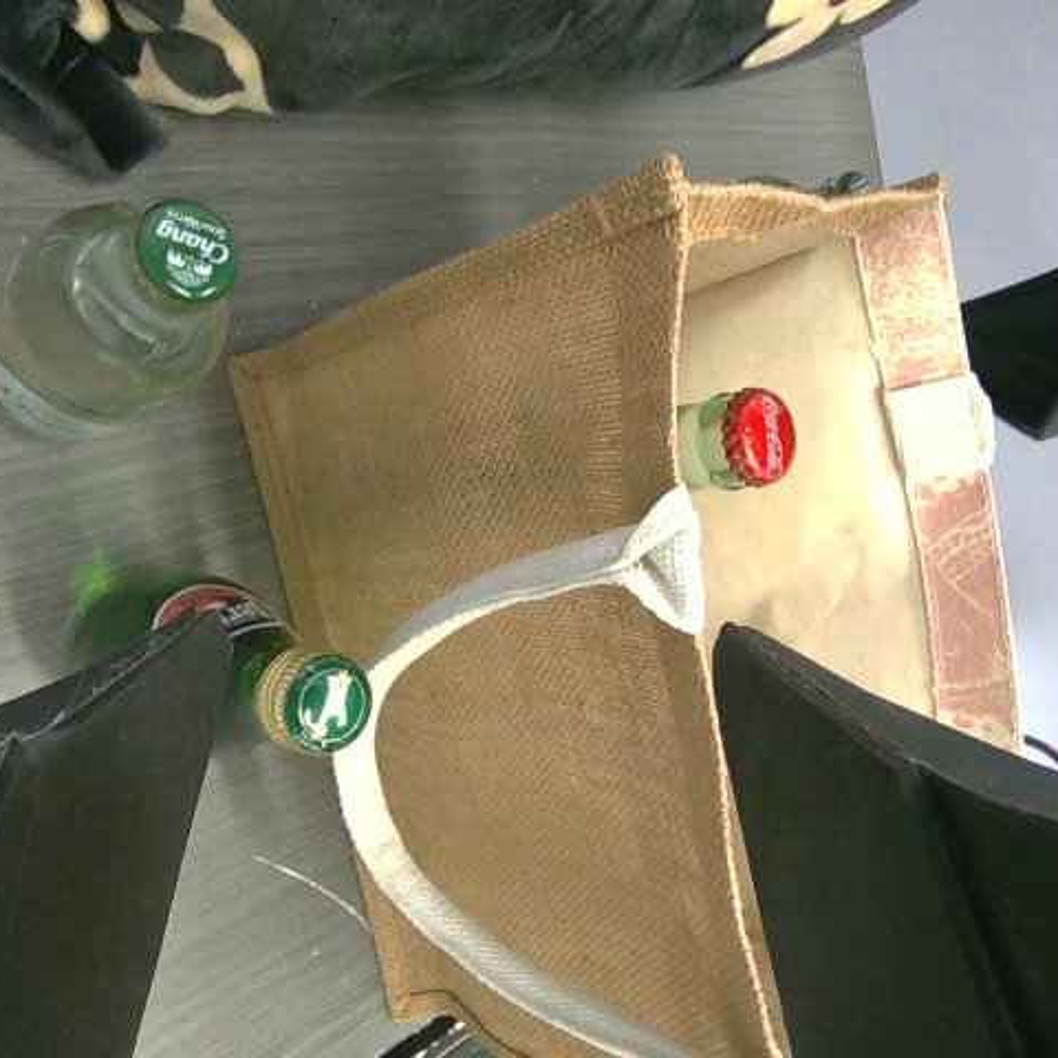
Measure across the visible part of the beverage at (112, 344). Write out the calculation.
True span ≈ 7.1 cm
Edge pixels: (107, 206), (116, 426)
Apparent span = sqrt((116 - 107)^2 + (426 - 206)^2) = 220 px
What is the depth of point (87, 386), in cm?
26.2
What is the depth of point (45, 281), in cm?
24.7
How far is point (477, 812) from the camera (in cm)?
35.1
